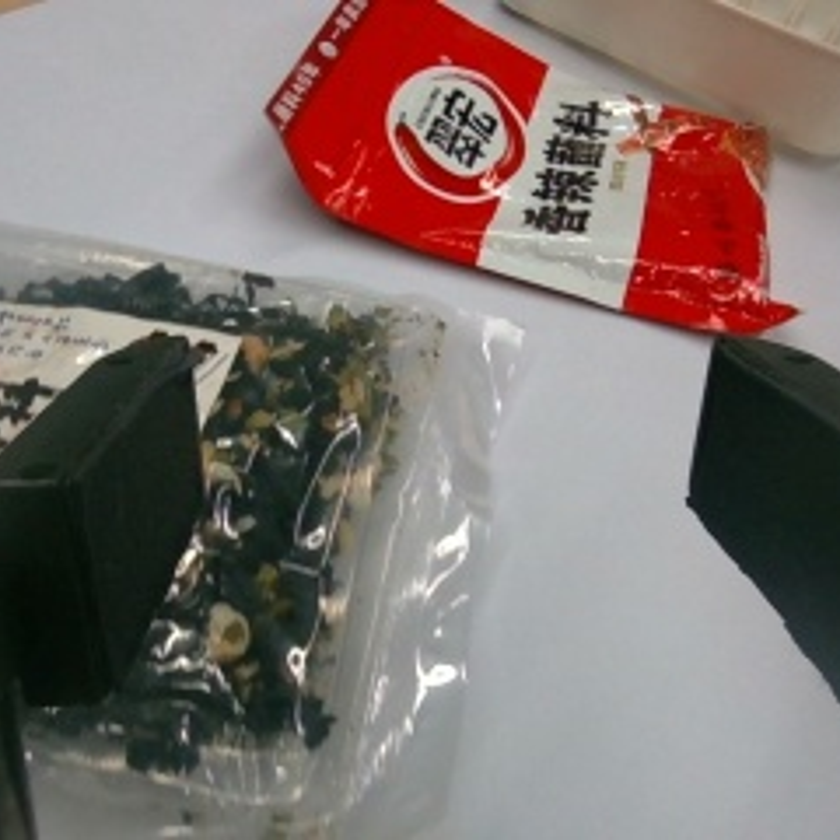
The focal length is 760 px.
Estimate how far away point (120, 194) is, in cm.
30.2
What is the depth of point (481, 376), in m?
0.26
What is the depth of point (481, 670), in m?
0.20
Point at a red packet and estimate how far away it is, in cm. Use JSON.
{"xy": [579, 187], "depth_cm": 32.4}
